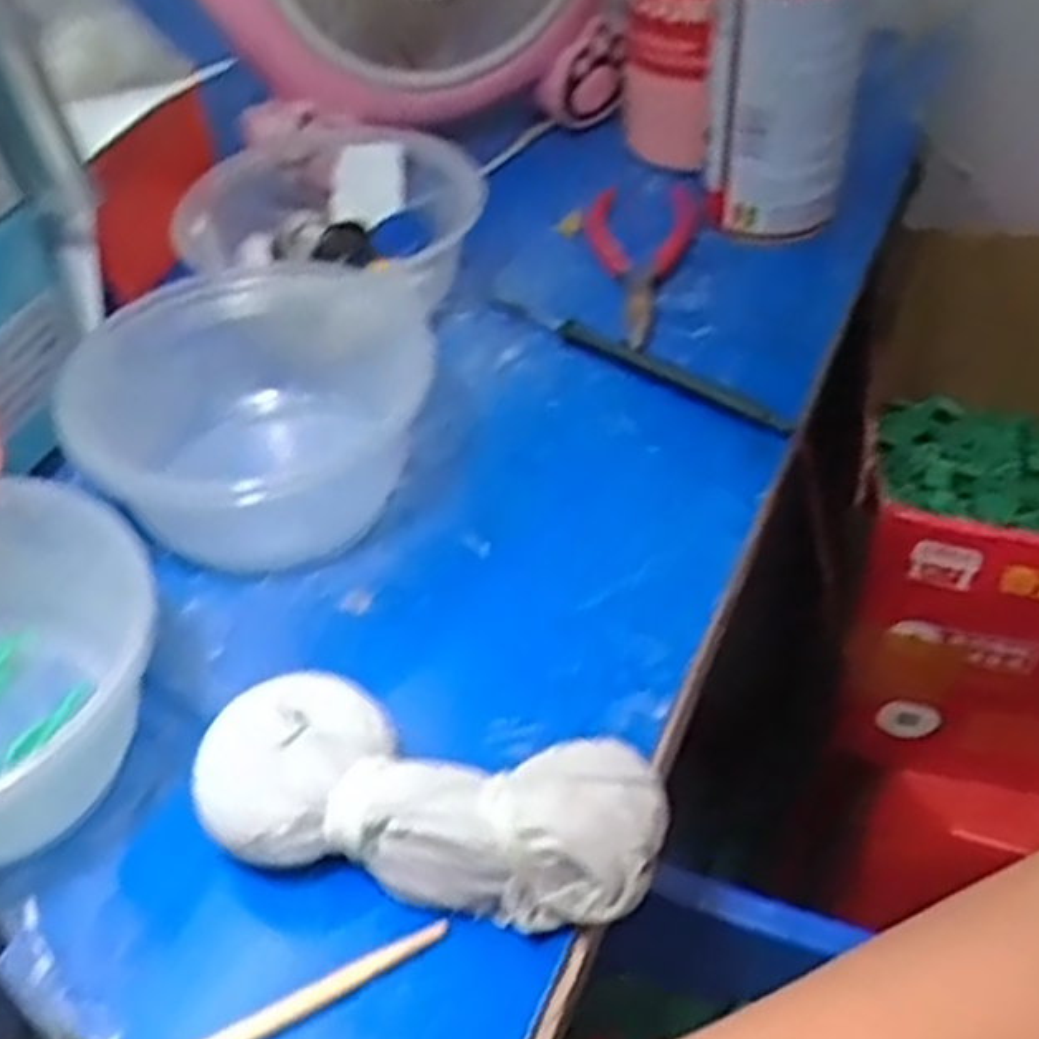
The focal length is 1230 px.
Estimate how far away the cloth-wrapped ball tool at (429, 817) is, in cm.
36.4
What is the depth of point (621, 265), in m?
0.568
